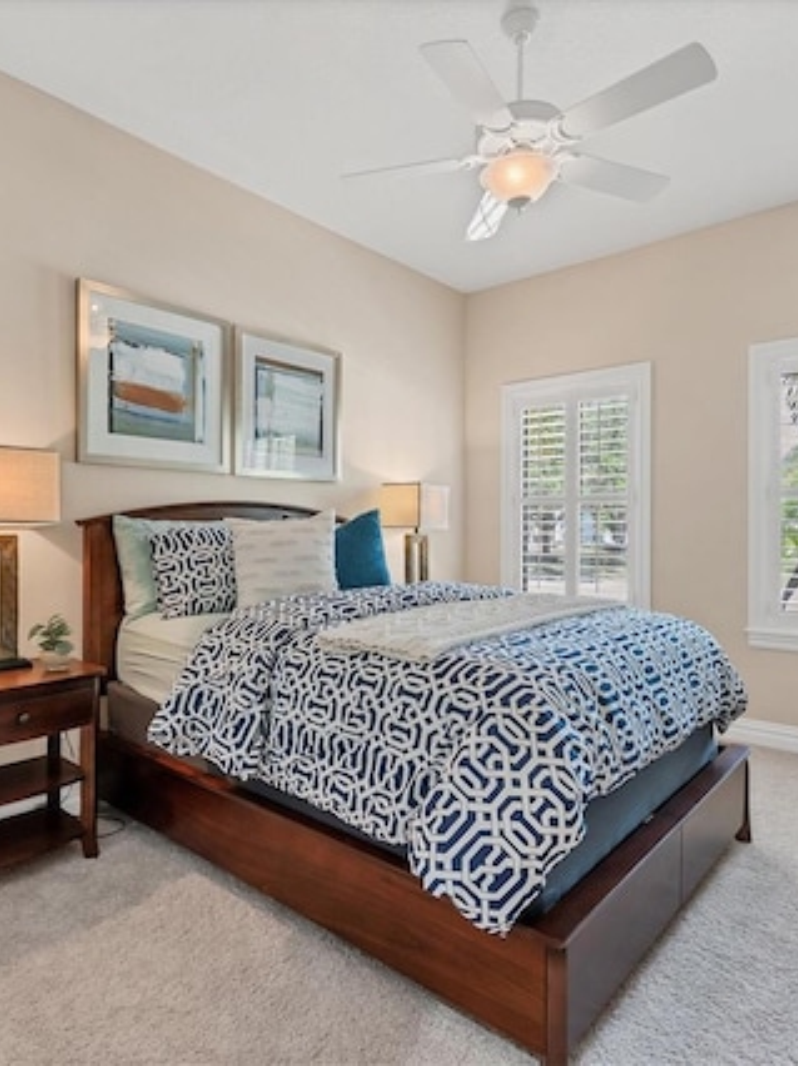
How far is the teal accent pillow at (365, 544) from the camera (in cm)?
347.9
